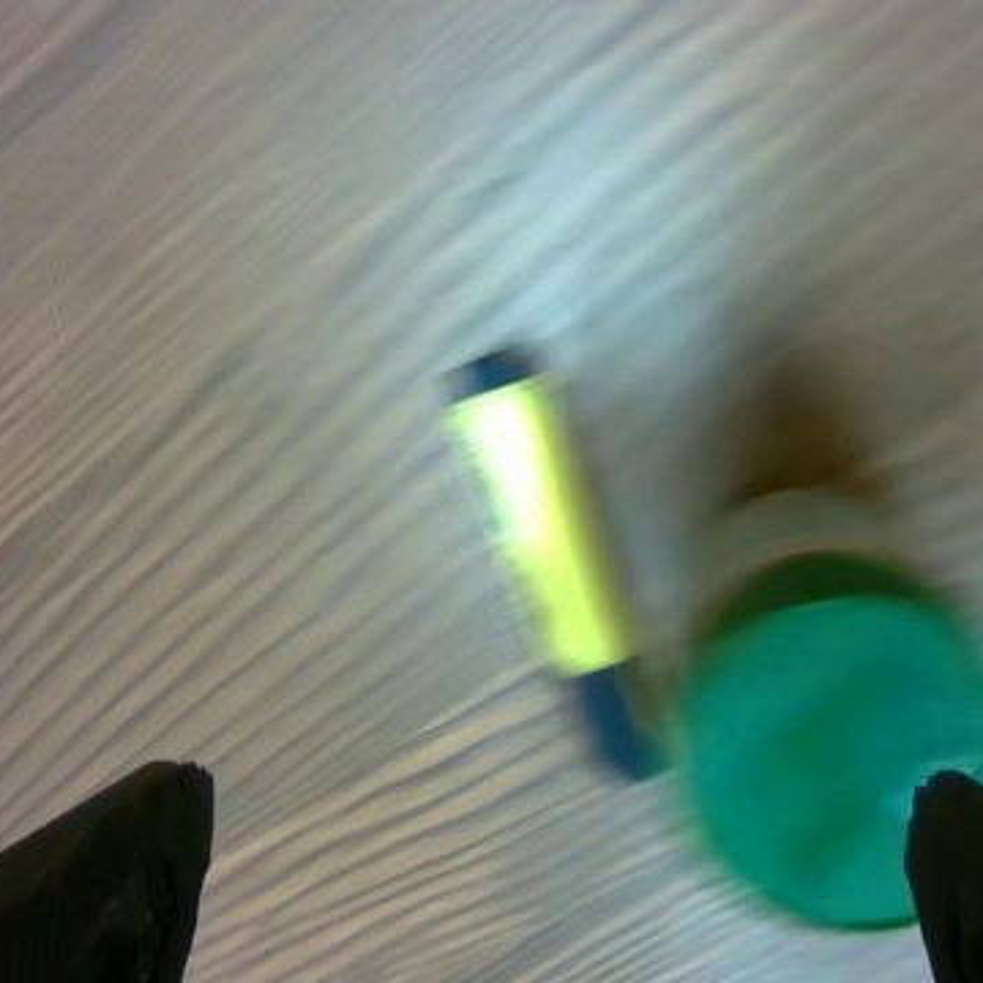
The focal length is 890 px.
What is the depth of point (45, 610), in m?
0.274
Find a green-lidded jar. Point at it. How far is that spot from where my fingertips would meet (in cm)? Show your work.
Where the fingertips would meet: at (561, 813), depth ≈ 9.5 cm
Green-lidded jar: at (847, 700), depth ≈ 15.3 cm
Forward = object depth − fingertip depth = 15.3 − 9.5 = 5.8 cm
Right of the fingertips ≈ 5.0 cm
Down from the fingertips ≈ 0.2 cm
Straight-line distance = √(forward² + right² + down²) = √(5.8² + 5.0² + 0.2²) = 7.7 cm
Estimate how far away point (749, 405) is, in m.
0.228
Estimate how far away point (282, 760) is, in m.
0.272
